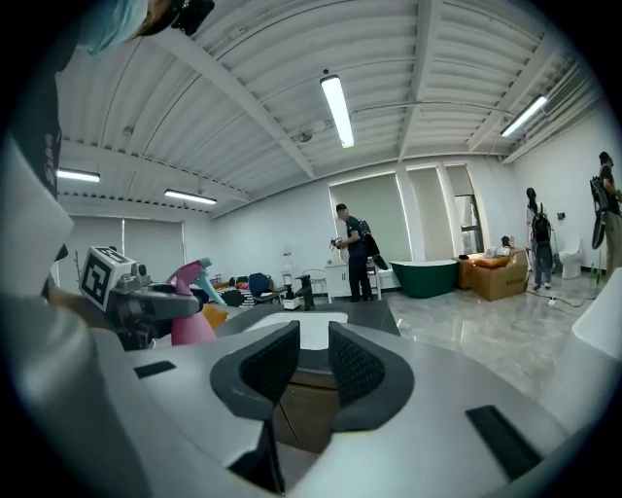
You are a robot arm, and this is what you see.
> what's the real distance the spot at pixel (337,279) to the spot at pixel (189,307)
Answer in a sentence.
The spot at pixel (337,279) and the spot at pixel (189,307) are 276 cm apart.
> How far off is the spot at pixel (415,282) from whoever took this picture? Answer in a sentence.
In this image, the depth of the spot at pixel (415,282) is roughly 216 cm.
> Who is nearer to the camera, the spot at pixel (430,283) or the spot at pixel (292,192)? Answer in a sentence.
Depth-wise, of the spot at pixel (430,283) and the spot at pixel (292,192), the nearer is the spot at pixel (430,283).
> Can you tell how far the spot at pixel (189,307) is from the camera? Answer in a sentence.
From the lens, the spot at pixel (189,307) is about 15 cm away.
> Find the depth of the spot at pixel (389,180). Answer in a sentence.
As far as I can tell, the spot at pixel (389,180) is 290 cm from the camera.
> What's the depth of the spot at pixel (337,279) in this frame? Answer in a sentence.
In camera coordinates, the spot at pixel (337,279) has a depth of 278 cm.
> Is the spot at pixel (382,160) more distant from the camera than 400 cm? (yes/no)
no
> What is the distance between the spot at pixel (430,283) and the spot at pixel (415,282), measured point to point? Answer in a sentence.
The vector from the spot at pixel (430,283) to the spot at pixel (415,282) has a length of 25 cm.
